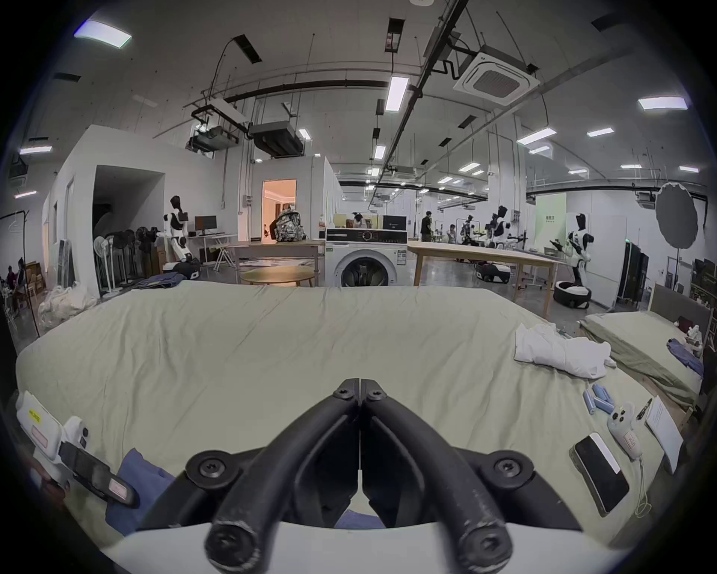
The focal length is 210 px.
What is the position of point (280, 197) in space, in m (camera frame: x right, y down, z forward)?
(-2.707, -3.098, 6.723)

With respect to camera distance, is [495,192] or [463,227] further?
[463,227]

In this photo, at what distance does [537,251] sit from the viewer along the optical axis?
3.624 meters

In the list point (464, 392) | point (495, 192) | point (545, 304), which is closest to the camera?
point (464, 392)

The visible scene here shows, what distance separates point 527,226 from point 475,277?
3040 millimetres

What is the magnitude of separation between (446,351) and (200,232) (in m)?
6.210

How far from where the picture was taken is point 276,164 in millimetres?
5672

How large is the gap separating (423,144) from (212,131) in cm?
792.5

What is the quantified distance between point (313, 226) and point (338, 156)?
13.441 ft

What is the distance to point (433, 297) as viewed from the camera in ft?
2.867

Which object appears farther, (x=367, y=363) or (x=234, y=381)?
(x=367, y=363)

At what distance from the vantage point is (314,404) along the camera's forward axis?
0.326 metres

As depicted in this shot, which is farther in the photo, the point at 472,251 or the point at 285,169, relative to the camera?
the point at 285,169

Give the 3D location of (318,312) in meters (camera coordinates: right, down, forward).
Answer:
(-0.131, 0.086, 0.694)

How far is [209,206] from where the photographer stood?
15.845 ft

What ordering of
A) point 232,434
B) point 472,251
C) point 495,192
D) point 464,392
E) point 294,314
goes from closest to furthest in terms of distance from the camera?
point 232,434 < point 464,392 < point 294,314 < point 472,251 < point 495,192

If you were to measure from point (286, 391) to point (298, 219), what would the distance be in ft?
5.226

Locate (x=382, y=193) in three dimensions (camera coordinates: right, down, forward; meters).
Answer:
(0.950, -3.631, 7.797)

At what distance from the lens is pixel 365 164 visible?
7.886m

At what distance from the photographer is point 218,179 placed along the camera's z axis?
16.235 feet

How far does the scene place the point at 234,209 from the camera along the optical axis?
5.241 meters

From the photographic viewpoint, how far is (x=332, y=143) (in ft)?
25.139

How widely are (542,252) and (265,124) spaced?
23.703ft
